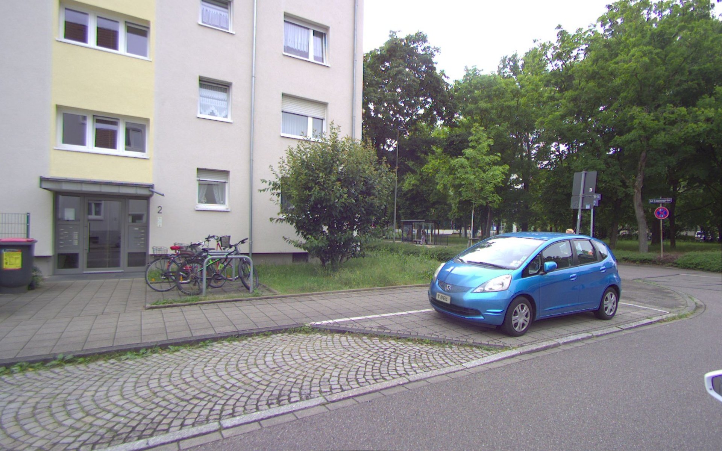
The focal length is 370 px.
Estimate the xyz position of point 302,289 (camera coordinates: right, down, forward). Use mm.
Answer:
(-1307, 1265, 7958)

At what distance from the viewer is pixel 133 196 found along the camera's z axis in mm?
11899

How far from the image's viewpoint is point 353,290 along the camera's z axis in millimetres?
8236

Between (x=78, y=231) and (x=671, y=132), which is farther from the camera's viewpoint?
(x=671, y=132)

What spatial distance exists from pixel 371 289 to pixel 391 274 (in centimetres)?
115

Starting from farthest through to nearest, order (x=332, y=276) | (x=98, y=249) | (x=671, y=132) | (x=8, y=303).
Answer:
(x=671, y=132) > (x=98, y=249) > (x=332, y=276) > (x=8, y=303)

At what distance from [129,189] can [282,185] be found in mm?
4017

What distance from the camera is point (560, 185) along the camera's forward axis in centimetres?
2618

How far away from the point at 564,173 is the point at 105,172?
26.3 metres

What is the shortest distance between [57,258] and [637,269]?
20888mm

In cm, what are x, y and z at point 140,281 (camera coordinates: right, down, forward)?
(-531, 122, 878)

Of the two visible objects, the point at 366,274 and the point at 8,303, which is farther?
the point at 366,274

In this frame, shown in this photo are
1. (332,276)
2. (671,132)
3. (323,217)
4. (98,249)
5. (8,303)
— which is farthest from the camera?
(671,132)

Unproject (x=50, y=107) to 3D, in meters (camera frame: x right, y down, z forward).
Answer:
(-8.11, -3.01, 9.59)

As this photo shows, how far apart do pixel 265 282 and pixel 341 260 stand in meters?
3.73

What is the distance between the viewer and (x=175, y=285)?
24.8 feet

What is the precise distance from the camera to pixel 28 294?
697cm

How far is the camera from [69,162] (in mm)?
9808

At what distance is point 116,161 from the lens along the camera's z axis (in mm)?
10358

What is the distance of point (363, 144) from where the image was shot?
10.7m

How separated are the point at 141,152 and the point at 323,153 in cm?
565

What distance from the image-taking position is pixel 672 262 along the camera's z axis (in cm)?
1826

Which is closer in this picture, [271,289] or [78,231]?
[271,289]
